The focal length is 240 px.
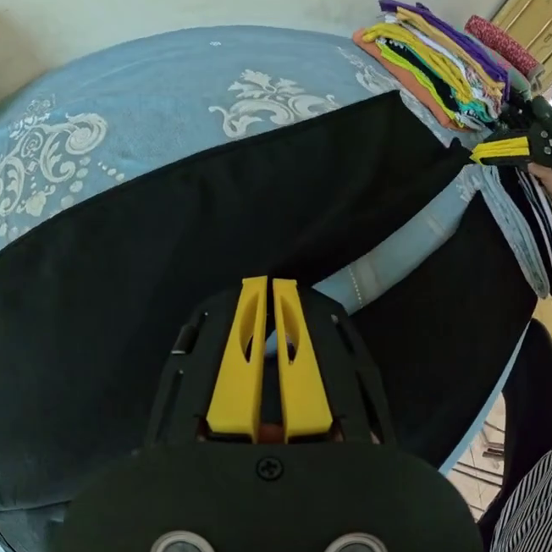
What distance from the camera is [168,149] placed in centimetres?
27.3

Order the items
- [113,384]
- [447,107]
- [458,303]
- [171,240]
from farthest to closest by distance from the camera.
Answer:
1. [447,107]
2. [458,303]
3. [171,240]
4. [113,384]

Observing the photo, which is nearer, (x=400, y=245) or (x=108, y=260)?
(x=108, y=260)

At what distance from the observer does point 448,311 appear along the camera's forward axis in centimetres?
29.7

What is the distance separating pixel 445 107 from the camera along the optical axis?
48.2cm

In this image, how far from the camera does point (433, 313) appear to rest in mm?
288

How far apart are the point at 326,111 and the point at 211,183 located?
0.281 metres

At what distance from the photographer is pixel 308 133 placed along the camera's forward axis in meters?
0.337

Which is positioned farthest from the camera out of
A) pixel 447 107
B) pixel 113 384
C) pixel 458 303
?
pixel 447 107

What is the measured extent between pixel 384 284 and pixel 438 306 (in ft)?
0.321

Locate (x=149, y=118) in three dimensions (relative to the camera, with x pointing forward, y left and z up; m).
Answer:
(0.281, 0.186, 0.238)

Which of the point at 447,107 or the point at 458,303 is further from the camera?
the point at 447,107

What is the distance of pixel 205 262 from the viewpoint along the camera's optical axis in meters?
0.238

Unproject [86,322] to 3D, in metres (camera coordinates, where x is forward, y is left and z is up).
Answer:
(0.187, 0.187, -0.043)

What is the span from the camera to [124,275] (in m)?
0.212

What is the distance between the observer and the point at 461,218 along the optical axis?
382mm

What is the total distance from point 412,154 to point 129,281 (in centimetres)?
51.4

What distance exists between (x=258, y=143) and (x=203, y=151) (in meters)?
0.077

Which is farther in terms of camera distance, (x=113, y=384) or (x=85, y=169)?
(x=85, y=169)

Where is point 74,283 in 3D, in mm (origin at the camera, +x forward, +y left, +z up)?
(195, 210, -5)

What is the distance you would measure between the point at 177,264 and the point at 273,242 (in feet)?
0.348

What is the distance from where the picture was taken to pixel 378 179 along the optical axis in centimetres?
33.9

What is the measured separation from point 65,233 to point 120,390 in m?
0.188
